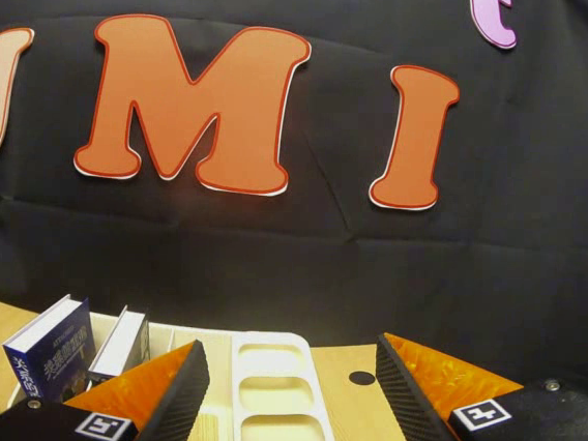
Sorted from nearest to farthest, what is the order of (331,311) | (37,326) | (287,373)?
(37,326) → (287,373) → (331,311)

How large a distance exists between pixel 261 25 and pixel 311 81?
0.133 metres

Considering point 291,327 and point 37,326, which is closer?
point 37,326

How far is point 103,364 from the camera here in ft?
0.798

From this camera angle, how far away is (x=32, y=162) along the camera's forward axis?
43.0 cm

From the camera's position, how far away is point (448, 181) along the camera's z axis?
0.555 m

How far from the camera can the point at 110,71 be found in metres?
0.409

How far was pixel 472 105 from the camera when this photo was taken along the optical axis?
0.530 metres

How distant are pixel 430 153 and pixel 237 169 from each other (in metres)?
0.326

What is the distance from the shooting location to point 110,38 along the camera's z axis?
1.286ft

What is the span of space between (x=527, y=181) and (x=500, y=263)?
0.210 metres

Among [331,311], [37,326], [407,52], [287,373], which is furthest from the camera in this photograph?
[331,311]

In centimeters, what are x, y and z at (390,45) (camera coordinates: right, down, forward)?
(17.0, -33.4, 47.5)

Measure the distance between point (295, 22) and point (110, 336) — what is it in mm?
558

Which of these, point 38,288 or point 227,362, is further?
point 38,288

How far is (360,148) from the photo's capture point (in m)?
0.508

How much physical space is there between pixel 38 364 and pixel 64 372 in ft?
0.193

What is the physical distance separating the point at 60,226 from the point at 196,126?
32.0 centimetres

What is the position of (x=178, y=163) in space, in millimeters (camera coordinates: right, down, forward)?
(-174, -97, 472)

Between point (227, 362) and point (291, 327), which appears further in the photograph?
point (291, 327)

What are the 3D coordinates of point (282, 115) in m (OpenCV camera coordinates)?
(-0.017, -0.177, 0.471)

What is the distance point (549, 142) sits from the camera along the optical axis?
583 mm

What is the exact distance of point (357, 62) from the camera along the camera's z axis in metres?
0.471
